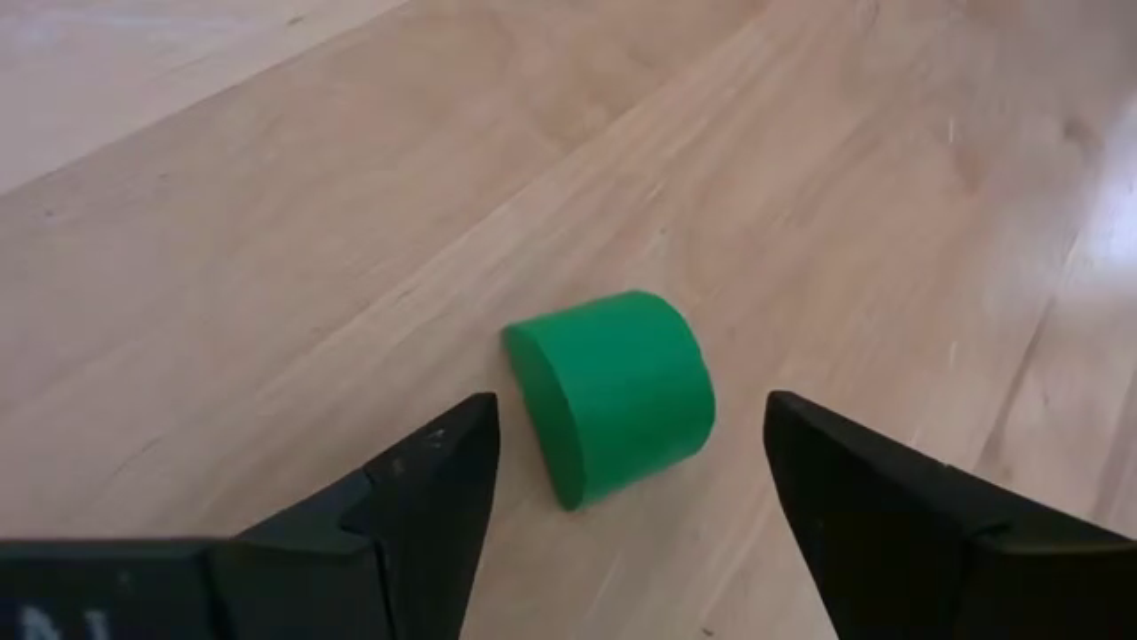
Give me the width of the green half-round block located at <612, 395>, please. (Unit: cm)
Close to 3.4 cm.
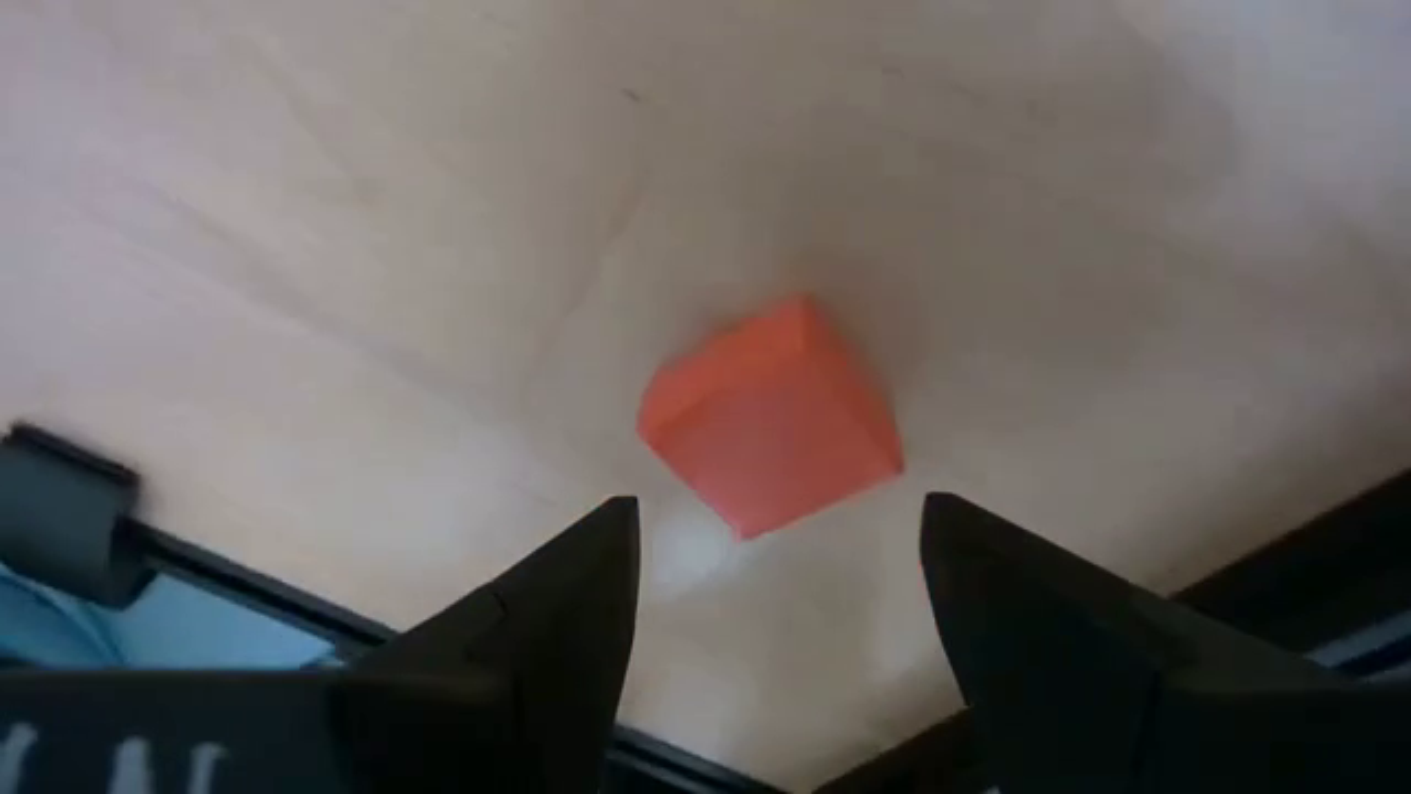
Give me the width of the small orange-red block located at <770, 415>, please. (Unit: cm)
Close to 3.5 cm.
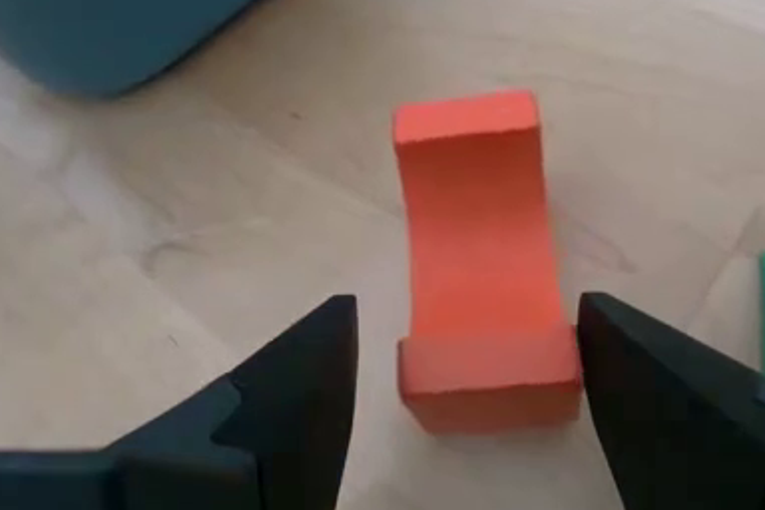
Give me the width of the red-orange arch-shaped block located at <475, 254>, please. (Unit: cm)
Close to 2.8 cm.
